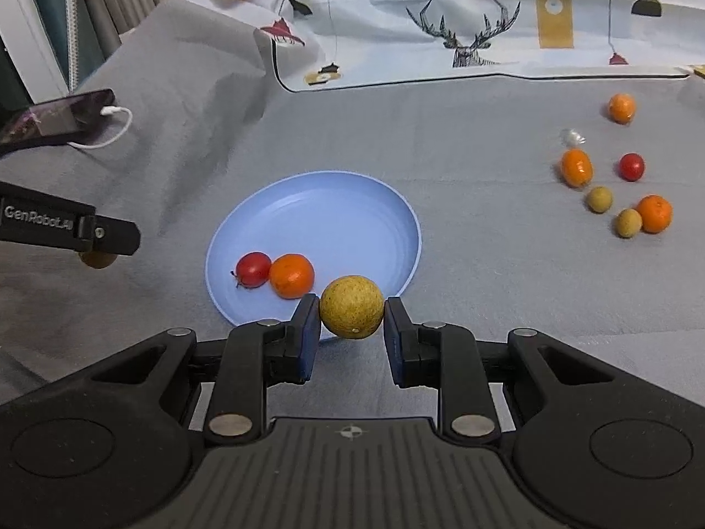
If the image were flipped left-to-right, on which side of the red tomato at <251, 271> would the phone at <58, 121> be, right or left?
Right.
If this photo were rotated 180 degrees, would the phone at <58, 121> end up left of centre?
No.
Picture a shutter sliding up over the image from the bottom. Which gets covered first: the red tomato at <251, 271> or the phone at <58, 121>?
The red tomato.
